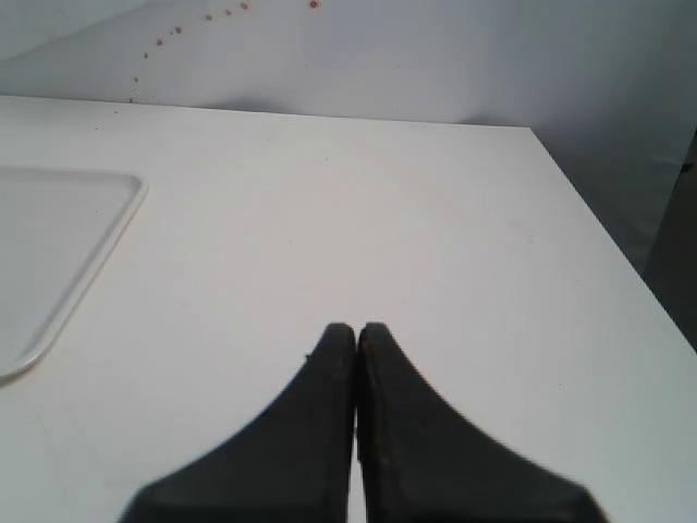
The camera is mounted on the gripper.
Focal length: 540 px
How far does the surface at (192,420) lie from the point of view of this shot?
30.6 cm
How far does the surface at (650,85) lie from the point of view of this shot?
64.6 cm
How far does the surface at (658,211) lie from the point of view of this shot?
74.4 cm
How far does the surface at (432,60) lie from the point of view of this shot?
64.3 cm
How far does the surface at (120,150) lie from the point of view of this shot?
56.8 cm
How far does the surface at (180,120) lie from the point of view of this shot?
64.5 cm
